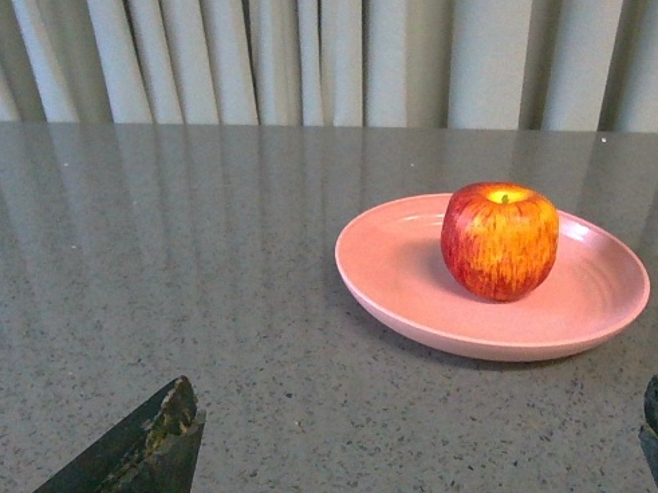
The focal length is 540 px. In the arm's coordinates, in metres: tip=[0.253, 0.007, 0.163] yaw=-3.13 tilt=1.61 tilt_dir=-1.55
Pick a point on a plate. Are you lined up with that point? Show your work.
Plate: at (390, 271)
Going straight down, the gripper lands: below the image
Offset right in the image ~ 0.013 m
Offset up in the image ~ 0.245 m
Image right, in the arm's axes = (cos(yaw), sin(yaw)) = (cos(-3.13), sin(-3.13)) = (-1.000, -0.012)
Image up, in the arm's axes = (-sin(yaw), cos(yaw)) = (0.012, -1.000)
Move = offset right * image right + offset up * image up = 0.013 * (-1.000, -0.012) + 0.245 * (0.012, -1.000) = (-0.010, -0.245) m
Goal = tip + move = (0.253, 0.007) + (-0.010, -0.245) = (0.243, -0.238) m
Distance to move = sqrt((-0.010)**2 + (-0.245)**2) = 0.245 m
Lined up (within 0.02 m)? 0.245 >= 0.02, so no
